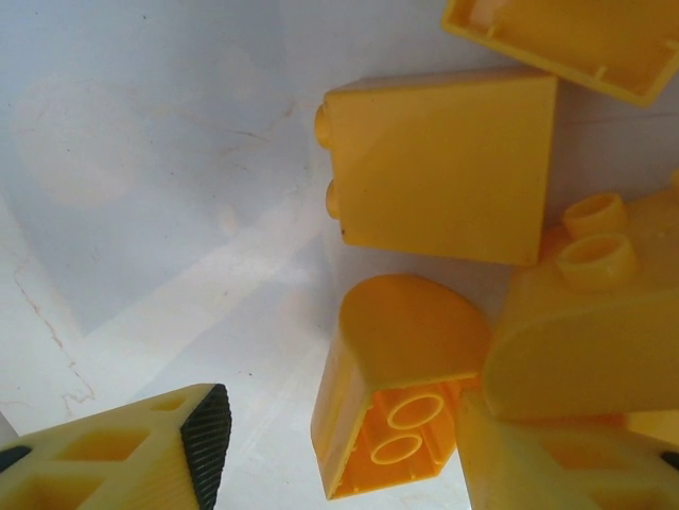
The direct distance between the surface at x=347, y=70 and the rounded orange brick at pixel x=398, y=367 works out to sixty-one millimetres.
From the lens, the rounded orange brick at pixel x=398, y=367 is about eighty millimetres away.
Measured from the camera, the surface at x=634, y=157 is seventy millimetres away.
